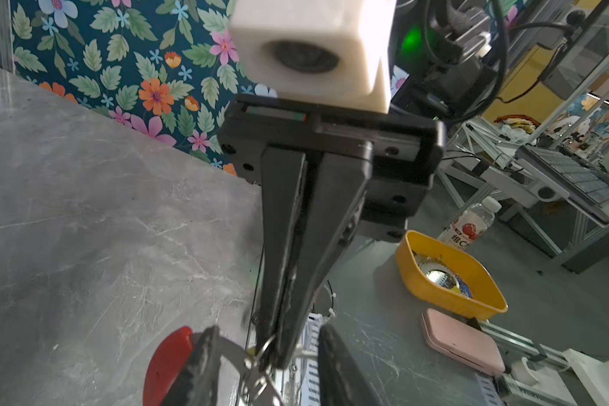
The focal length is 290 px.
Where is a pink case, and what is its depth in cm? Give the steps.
Pixel: (462, 346)
Endpoints: (422, 324), (503, 361)
Size in the image = sqrt((503 - 422)^2 + (361 - 324)^2) = 89 px
Actual size ≈ 17.6 cm
Depth = focal length * actual size / size in the image = 290 * 17.6 / 89 = 57.3 cm
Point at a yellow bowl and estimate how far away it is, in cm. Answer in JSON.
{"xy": [453, 273], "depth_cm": 75.2}
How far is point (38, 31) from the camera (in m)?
0.676
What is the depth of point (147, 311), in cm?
41.7
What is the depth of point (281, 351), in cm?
7.9
